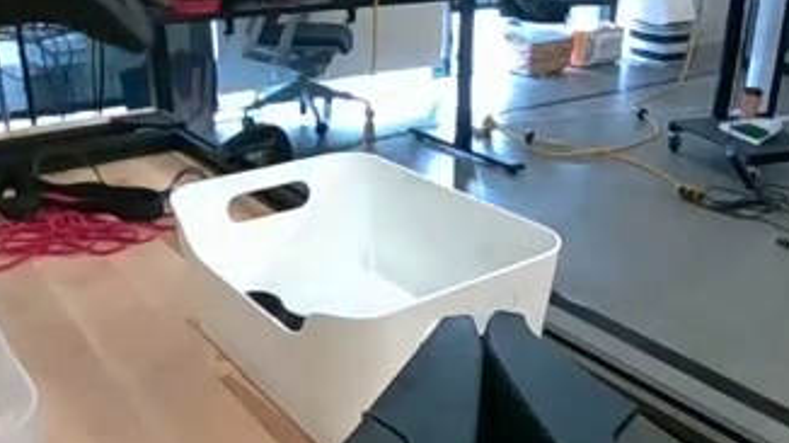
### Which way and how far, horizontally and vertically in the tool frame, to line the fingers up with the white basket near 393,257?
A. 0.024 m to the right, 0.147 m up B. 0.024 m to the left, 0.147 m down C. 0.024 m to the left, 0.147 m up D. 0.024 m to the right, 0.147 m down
B. 0.024 m to the left, 0.147 m down

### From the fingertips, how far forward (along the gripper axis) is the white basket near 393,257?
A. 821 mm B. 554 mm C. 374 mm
C. 374 mm

